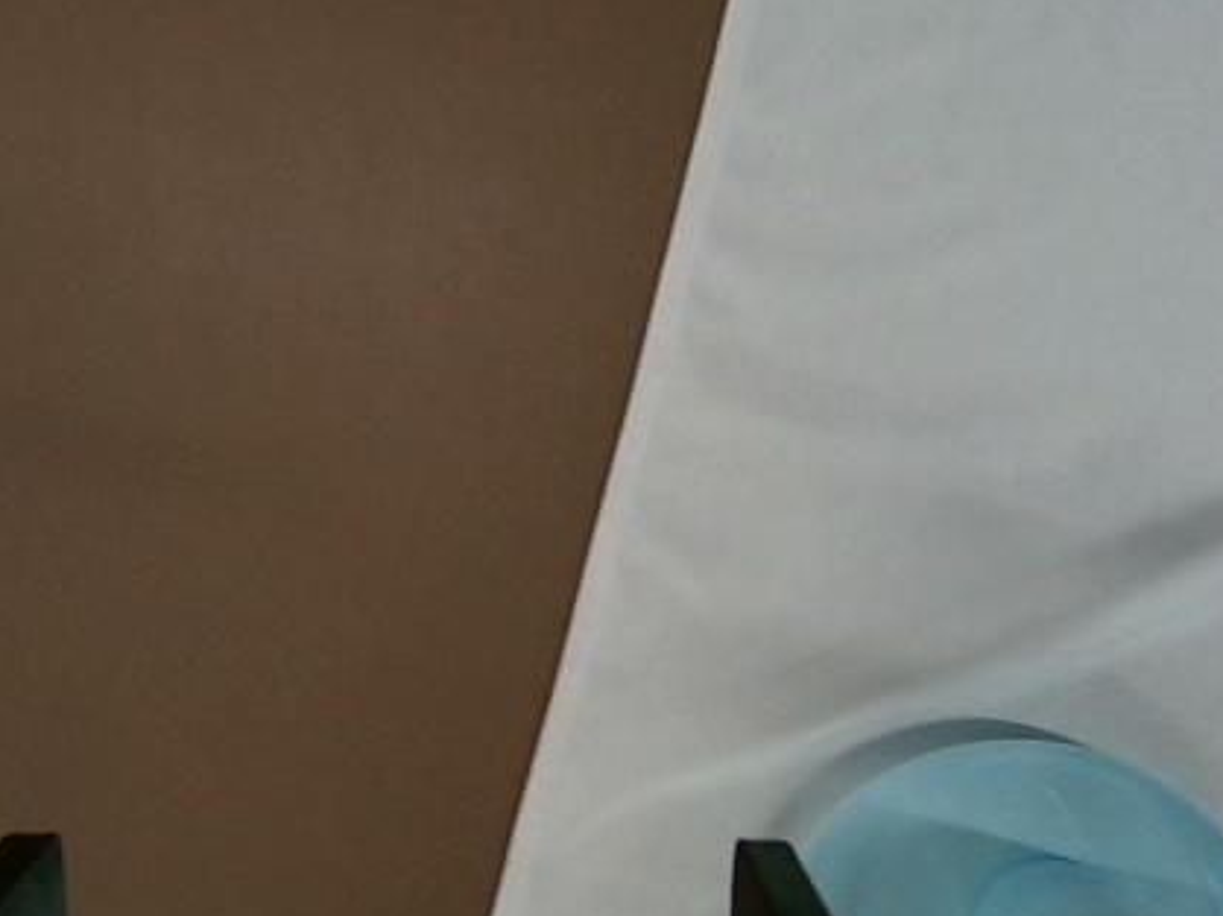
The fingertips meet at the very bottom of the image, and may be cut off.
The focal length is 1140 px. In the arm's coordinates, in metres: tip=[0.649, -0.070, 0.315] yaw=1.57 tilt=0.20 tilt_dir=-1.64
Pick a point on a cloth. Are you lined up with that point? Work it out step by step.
Cloth: pixel (1007, 431)
Spot straight below the gripper: (597, 566)
Error right in the picture ~ 0.158 m
Error up in the picture ~ 0.054 m
Picture right, in the arm's axes = (cos(yaw), sin(yaw)) = (cos(1.57), sin(1.57)) = (0.001, 1.000)
Picture up, in the arm's axes = (-sin(yaw), cos(yaw)) = (-1.000, 0.001)
Move = error right * picture right + error up * picture up = 0.158 * (0.001, 1.000) + 0.054 * (-1.000, 0.001) = (-0.054, 0.158) m
Goal = tip + move = (0.649, -0.070) + (-0.054, 0.158) = (0.595, 0.088) m
Length of the move = sqrt((-0.054)**2 + 0.158**2) = 0.167 m
Lined up (within 0.02 m)? 0.167 >= 0.02, so no
